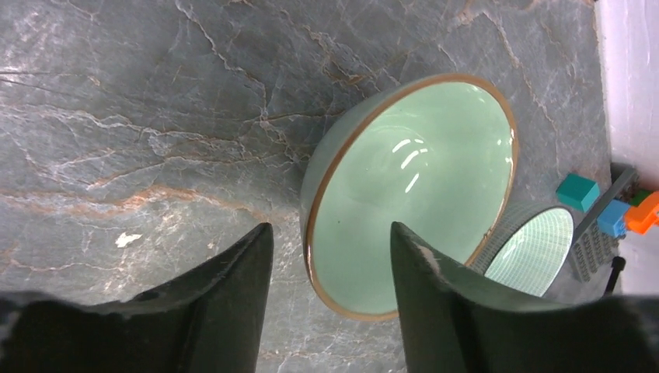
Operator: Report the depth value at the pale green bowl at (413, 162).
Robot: 198 millimetres
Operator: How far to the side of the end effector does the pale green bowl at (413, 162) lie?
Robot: 48 millimetres right
